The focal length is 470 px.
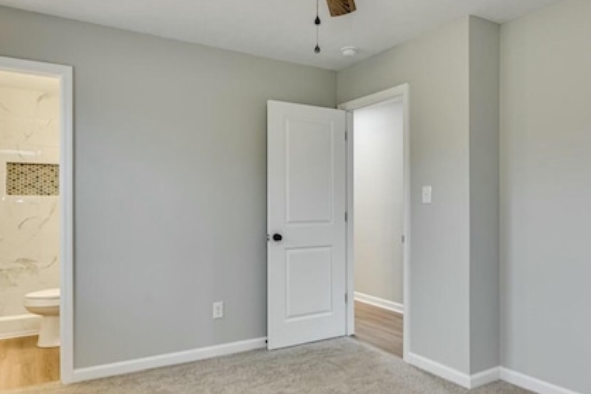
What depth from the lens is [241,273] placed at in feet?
12.0

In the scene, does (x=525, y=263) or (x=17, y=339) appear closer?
(x=525, y=263)

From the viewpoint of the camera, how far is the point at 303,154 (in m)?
3.84

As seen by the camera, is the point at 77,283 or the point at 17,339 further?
the point at 17,339

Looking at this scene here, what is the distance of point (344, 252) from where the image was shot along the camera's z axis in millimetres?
4040

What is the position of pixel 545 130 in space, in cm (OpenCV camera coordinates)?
(151, -40, 281)

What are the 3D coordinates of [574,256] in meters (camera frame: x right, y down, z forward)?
(1.60, 0.34, 2.63)

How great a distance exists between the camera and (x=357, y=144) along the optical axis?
5753 mm

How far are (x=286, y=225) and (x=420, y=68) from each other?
60.2 inches

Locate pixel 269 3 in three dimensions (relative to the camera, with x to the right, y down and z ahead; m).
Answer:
(-0.15, -1.15, 2.88)

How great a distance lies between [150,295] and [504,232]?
2.44 metres

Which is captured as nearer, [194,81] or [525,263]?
[525,263]

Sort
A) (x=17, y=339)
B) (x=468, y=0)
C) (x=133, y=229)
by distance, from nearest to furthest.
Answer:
1. (x=468, y=0)
2. (x=133, y=229)
3. (x=17, y=339)

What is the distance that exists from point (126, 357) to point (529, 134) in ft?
9.89

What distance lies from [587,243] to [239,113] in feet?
8.29

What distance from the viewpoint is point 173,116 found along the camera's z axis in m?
3.43

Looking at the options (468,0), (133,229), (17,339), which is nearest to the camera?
(468,0)

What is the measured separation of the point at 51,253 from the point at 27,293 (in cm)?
41

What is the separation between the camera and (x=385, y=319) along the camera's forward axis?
15.3 ft

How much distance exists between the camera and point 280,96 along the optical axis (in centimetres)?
392

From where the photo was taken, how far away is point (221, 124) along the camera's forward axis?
11.9 ft

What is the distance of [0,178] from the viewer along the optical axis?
14.3ft

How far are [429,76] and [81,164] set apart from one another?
2385 mm
